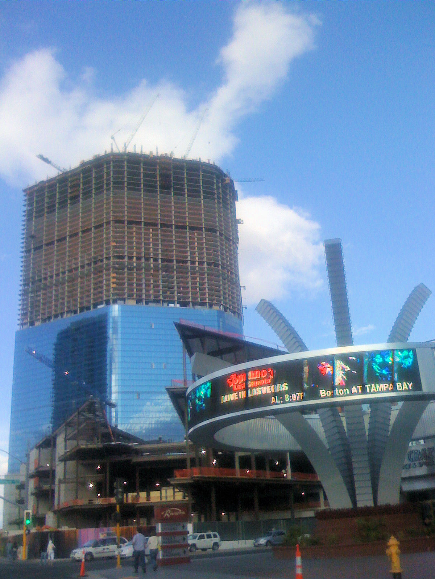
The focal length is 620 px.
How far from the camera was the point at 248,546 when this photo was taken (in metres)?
60.5

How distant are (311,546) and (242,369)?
10720 millimetres

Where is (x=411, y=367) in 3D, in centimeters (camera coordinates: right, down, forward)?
(1052, 425, 3328)

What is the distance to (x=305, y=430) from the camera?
130 ft

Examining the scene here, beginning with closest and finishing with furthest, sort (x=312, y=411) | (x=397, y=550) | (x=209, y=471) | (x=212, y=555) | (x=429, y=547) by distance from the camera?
(x=397, y=550)
(x=429, y=547)
(x=212, y=555)
(x=312, y=411)
(x=209, y=471)

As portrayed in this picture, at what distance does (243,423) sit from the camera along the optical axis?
51375mm

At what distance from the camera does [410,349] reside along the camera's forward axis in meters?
33.5

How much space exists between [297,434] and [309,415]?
2610 centimetres

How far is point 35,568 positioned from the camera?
40.0 meters

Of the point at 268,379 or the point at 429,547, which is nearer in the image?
the point at 429,547

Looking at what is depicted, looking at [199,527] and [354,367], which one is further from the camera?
[199,527]

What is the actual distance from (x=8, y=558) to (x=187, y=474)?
20.3 metres

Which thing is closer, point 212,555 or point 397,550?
point 397,550

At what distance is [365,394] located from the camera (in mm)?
33219

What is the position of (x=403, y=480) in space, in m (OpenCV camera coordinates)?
(19.14, 19.62, 63.25)

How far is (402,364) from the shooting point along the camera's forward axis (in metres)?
33.3

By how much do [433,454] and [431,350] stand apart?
30530 millimetres

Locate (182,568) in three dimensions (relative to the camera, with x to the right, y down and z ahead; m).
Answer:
(-1.73, 13.71, 30.16)

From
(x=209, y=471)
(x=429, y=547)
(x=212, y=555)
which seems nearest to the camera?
(x=429, y=547)

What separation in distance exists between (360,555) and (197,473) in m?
41.8

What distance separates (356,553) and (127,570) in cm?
1162

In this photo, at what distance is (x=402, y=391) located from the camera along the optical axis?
3300 cm

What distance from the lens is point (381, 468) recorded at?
38219 mm
